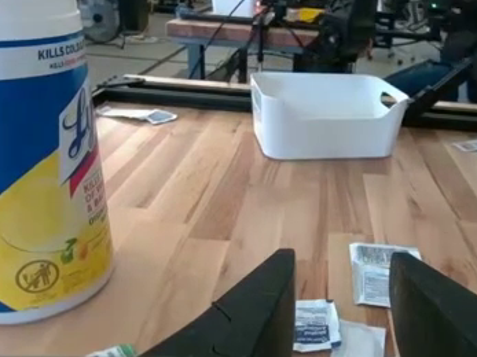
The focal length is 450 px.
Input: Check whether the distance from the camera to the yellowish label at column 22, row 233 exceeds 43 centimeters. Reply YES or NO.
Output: NO
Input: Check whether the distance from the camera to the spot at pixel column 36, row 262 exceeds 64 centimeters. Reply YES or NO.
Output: NO
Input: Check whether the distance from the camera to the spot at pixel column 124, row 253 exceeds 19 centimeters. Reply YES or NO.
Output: YES
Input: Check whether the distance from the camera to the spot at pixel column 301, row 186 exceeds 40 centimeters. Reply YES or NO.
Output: YES
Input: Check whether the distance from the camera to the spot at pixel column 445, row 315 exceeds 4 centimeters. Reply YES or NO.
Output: YES
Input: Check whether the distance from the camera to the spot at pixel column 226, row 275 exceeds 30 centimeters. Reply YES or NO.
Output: YES
